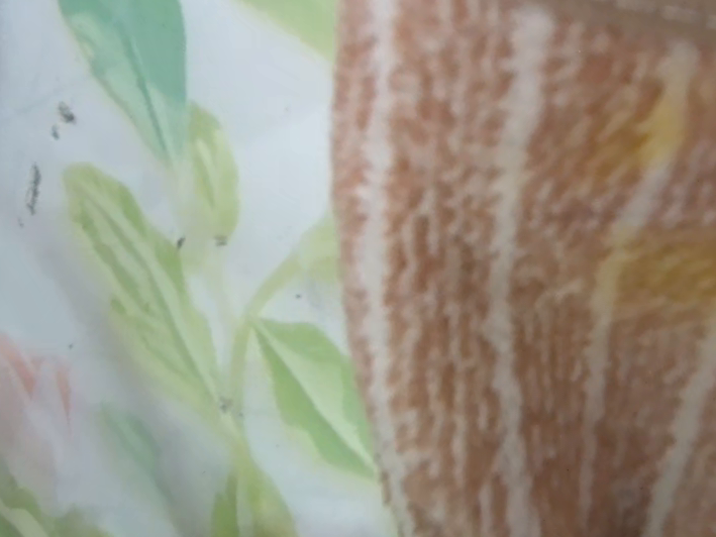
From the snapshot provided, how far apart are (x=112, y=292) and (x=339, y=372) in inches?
2.36

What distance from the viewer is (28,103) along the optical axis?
0.168 metres

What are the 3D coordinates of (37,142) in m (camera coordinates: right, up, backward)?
(-0.065, 0.026, -0.170)

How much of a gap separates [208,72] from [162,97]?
0.013 m

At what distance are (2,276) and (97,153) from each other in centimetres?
5.0

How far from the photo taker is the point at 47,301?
7.23 inches

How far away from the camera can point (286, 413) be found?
0.148 m

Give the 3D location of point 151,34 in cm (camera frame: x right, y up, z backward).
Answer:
(-3.6, 4.1, -14.2)

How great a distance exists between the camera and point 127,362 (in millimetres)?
173

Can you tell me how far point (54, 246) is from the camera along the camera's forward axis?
0.177 m

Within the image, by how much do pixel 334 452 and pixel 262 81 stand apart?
0.222 ft

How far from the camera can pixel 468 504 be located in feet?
0.282

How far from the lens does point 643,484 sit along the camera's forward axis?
82 millimetres

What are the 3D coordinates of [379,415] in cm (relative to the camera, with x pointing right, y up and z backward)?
(0.4, -1.9, -9.9)

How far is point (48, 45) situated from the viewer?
6.28 inches

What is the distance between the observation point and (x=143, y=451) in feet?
0.584
